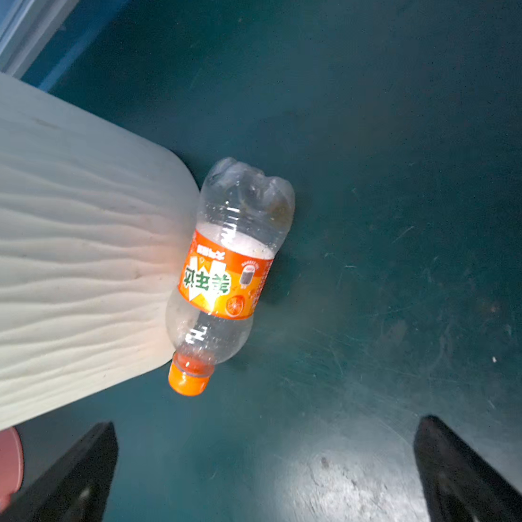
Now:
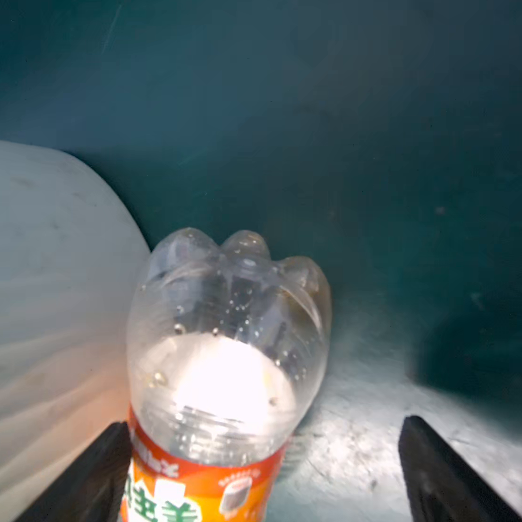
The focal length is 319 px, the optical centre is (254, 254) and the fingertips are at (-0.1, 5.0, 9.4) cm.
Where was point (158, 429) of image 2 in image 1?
[214, 231]
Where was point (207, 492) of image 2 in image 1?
[235, 269]
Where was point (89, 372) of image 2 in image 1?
[167, 232]
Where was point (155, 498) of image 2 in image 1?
[209, 273]
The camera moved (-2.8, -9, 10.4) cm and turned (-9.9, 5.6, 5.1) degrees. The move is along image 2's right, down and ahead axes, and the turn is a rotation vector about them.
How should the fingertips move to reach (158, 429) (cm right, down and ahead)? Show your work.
In image 1: (214, 231)
Lens distortion: small
Corrected for the turn = (214, 231) rotated by (9.9, -5.6, -5.1) degrees = (176, 179)
Shift in y = 179 - 429 = -250 px
Pixels from centre = 179 - 254 = -75 px
Depth = (focal length * move down - pixels from centre * move ahead) / shift = (319 * (-9) - (-75) * 10.4) / (-250) = (-2871 - (-780)) / (-250) = -2091 / (-250) = 8.4 cm
Right of the camera: about -2.5 cm
Down from the camera: about 4.3 cm
Offset = (right, down, depth) - fingertips = (-2.5, 4.3, 8.4) - (-0.1, 5.0, 9.4) = (-2.4, -0.7, -1.0) cm
Would the fingertips close on that exact spot? maybe
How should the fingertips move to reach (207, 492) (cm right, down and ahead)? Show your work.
In image 1: (235, 269)
Lens distortion: small
Corrected for the turn = (235, 269) rotated by (9.9, -5.6, -5.1) degrees = (202, 217)
Shift in y = 217 - 492 = -275 px
Pixels from centre = 217 - 254 = -37 px
Depth = (focal length * move down - pixels from centre * move ahead) / shift = (319 * (-9) - (-37) * 10.4) / (-275) = (-2871 - (-384.8)) / (-275) = -2486.2 / (-275) = 9.0 cm
Right of the camera: about -1.3 cm
Down from the camera: about 6.3 cm
Offset = (right, down, depth) - fingertips = (-1.3, 6.3, 9.0) - (-0.1, 5.0, 9.4) = (-1.2, 1.3, -0.4) cm
Would the fingertips close on that exact spot? yes
